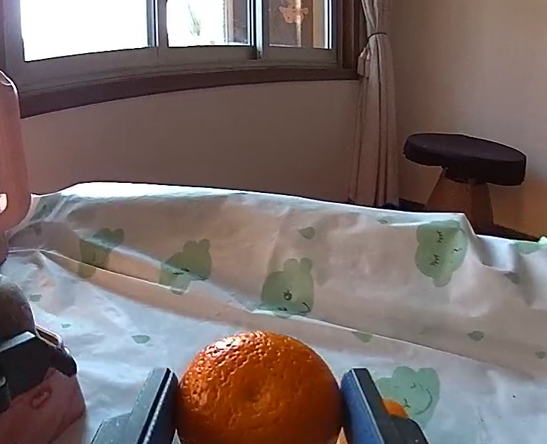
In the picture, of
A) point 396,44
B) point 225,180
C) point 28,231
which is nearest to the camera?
point 28,231

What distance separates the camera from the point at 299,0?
197.0 cm

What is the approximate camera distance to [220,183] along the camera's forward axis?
1.688 m

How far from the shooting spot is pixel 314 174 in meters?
2.137

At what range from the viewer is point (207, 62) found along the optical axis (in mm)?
1582

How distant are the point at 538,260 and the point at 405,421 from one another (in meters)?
0.285

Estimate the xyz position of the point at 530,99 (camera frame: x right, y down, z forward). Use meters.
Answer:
(1.350, -0.674, 1.976)

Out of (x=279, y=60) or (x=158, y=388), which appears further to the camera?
(x=279, y=60)

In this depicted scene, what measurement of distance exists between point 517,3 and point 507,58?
0.321m

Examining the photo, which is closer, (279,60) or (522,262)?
(522,262)

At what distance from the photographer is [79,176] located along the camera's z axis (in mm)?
1234

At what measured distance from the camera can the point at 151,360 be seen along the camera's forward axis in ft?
0.914

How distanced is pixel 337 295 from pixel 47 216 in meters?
0.327

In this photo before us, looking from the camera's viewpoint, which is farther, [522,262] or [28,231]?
[28,231]

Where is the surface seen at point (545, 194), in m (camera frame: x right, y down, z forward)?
(1.457, -0.183, 2.044)

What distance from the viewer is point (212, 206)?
0.402m

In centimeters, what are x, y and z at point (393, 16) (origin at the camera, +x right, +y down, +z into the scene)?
(69.1, -119.6, 229.0)

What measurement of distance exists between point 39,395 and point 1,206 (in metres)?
0.299

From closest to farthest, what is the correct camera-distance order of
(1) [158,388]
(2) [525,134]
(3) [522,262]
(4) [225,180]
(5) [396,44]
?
(1) [158,388] → (3) [522,262] → (4) [225,180] → (2) [525,134] → (5) [396,44]

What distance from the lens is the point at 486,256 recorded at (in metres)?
0.319

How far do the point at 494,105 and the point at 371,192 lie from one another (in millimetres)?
851

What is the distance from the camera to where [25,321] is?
12.9 cm

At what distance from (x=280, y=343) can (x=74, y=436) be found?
0.175 meters
